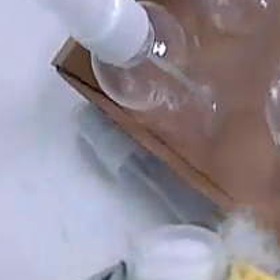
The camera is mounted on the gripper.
Checking: how far is the spot at pixel (8, 239) from my camera right now? Roughly is fine.
Around 33 centimetres.
Now determine: the spot at pixel (50, 228) or the spot at pixel (163, 11), which is farther from the camera?
The spot at pixel (50, 228) is further away.
How much distance separates the camera from the spot at pixel (172, 205)? Roughly is fine.
31 centimetres.
Give an estimate of the distance between the spot at pixel (50, 228) and the spot at pixel (163, 11). Roughly is fine.
~14 centimetres
How far into the scene is the spot at pixel (205, 132), counting from the camera? Roughly is fine.
Roughly 31 centimetres.
Tell me how far it is between the spot at pixel (212, 185) and the spot at pixel (112, 85). Roughly is fine.
It comes to 9 centimetres.
What distance separates the spot at pixel (212, 185) from the camera? Roughly is fine.
The depth is 30 centimetres.
What's the depth of the spot at pixel (112, 85) in this frame? Roughly is fine.
About 24 centimetres.
